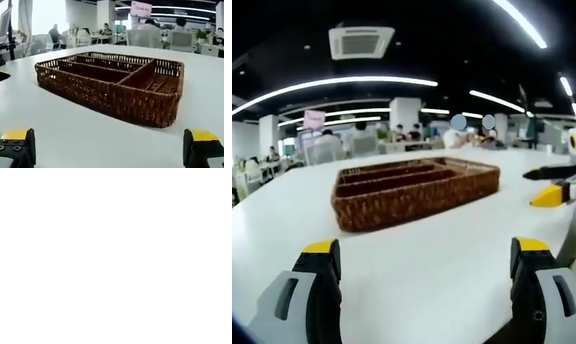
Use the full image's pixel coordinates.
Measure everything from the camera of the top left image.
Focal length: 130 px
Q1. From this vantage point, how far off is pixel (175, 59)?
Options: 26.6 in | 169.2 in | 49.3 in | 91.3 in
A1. 26.6 in

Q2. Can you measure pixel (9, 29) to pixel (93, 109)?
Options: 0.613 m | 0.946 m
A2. 0.946 m

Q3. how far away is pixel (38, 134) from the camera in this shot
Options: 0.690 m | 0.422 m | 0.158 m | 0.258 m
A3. 0.158 m

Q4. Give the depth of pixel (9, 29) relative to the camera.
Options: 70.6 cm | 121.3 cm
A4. 70.6 cm

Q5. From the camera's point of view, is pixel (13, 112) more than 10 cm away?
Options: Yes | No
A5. Yes

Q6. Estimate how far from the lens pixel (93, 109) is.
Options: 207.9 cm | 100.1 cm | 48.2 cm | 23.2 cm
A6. 23.2 cm

